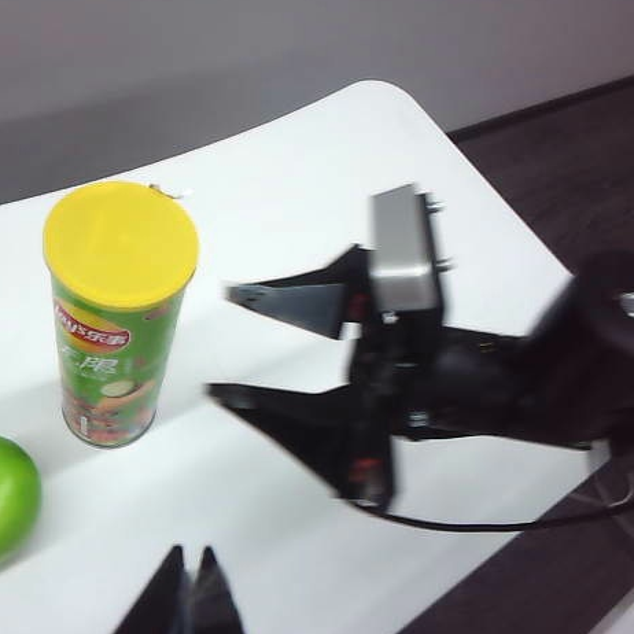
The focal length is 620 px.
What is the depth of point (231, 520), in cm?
44.0
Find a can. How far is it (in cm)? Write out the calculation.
Location: (118, 321)
Edge pixels: (55, 314), (179, 314)
Span in pixels = 179 - 55 = 124 px
Real span: about 6.1 cm
Depth = focal length * real span / span in pixels = 620 * 6.1 / 124 = 30.5 cm
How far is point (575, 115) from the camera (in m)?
1.931
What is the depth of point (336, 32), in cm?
112.7
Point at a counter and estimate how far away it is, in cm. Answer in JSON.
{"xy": [321, 170], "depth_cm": 63.7}
